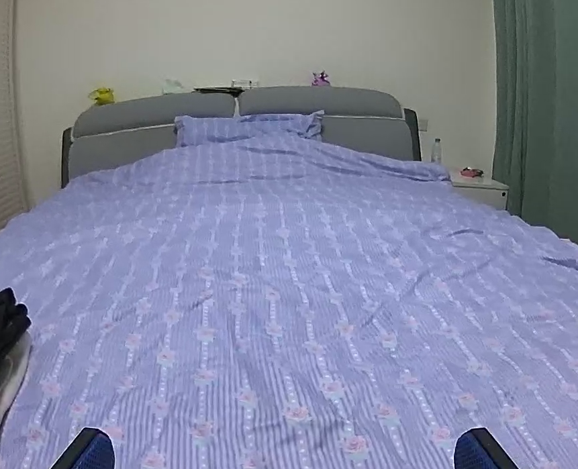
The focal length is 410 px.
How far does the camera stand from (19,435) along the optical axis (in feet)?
1.06

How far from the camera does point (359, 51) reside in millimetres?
2164

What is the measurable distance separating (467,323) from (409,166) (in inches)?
49.57

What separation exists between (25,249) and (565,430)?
3.584ft

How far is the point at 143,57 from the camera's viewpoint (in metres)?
2.05

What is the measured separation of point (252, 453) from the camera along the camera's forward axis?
0.33m

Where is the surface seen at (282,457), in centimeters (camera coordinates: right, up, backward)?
(-0.6, -19.4, -32.4)

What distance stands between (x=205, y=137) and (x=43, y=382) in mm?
1552

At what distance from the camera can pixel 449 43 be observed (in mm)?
2161

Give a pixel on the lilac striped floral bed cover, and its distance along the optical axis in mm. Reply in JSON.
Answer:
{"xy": [289, 327], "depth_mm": 516}

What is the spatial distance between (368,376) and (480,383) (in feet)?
0.43

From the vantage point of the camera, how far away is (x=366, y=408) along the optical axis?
0.37 metres

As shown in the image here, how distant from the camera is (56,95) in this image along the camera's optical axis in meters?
2.03

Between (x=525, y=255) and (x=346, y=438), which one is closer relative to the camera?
(x=346, y=438)

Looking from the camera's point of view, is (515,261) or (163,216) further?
(163,216)

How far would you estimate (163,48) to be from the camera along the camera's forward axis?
6.748ft

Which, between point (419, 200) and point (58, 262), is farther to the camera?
point (419, 200)

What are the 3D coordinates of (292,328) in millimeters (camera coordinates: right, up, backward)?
(4, -119, -516)
